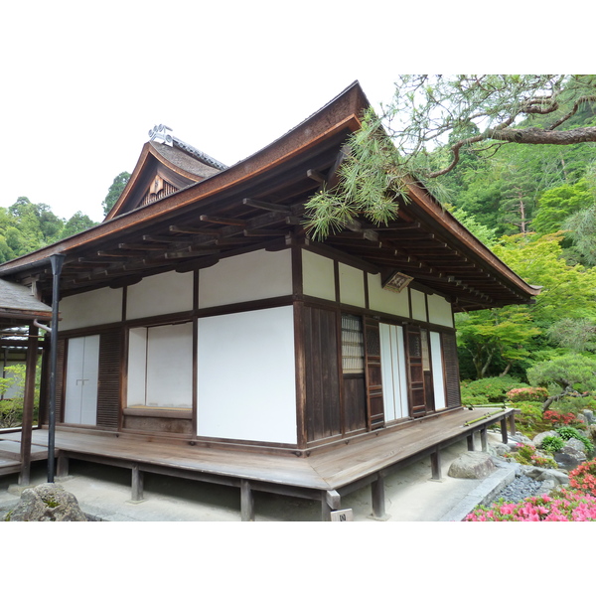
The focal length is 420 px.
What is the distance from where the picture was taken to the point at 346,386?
16.1 ft

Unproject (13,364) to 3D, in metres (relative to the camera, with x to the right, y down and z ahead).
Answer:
(-8.92, 2.07, 13.09)

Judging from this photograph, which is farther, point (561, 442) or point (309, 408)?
point (561, 442)

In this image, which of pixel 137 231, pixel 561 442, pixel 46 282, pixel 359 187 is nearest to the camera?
pixel 359 187

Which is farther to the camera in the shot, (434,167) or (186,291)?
(186,291)

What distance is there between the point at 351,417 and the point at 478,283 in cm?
355

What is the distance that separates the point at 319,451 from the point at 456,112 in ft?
10.5

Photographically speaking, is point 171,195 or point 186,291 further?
point 186,291

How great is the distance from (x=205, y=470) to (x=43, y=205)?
31334mm

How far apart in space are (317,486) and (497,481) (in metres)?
2.77

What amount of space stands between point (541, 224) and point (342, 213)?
1344cm

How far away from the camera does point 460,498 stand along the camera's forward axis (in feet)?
13.7

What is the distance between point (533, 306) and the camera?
38.2 feet

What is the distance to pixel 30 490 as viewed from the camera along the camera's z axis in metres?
3.13

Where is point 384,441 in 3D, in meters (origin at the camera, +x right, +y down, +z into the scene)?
(1.02, 1.68, 4.90)

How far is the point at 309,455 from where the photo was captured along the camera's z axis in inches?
158

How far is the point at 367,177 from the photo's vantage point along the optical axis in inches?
99.0

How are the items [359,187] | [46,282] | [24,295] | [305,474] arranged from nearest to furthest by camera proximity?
[359,187]
[305,474]
[24,295]
[46,282]

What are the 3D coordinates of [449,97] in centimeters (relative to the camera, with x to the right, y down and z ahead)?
(91, -120, 251)

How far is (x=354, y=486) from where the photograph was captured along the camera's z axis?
3.32 metres

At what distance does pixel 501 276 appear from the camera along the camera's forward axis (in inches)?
245

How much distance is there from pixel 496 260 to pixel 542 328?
8.53 meters

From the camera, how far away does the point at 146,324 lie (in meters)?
5.72
